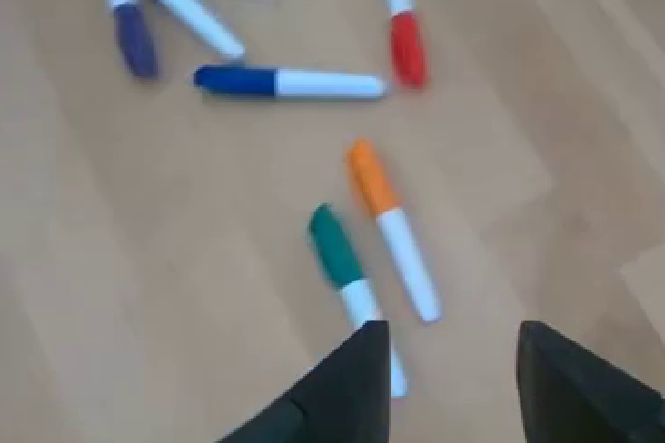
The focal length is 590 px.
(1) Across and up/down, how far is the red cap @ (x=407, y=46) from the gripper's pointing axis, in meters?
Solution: Left: 0.008 meters and up: 0.051 meters
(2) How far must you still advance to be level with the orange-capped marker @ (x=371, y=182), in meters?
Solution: Approx. 0.166 meters
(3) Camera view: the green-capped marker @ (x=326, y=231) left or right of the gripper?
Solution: Left
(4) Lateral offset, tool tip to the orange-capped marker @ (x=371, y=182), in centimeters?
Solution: Left: 2.4 centimeters
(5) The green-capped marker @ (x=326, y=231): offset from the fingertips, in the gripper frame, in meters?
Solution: Left: 0.044 meters, down: 0.025 meters and forward: 0.150 meters
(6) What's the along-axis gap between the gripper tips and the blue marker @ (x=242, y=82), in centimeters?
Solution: Approx. 18.9 centimeters
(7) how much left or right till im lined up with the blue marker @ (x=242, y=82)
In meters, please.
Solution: Left: 0.085 meters
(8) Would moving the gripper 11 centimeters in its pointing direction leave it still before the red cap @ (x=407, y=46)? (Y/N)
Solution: Y
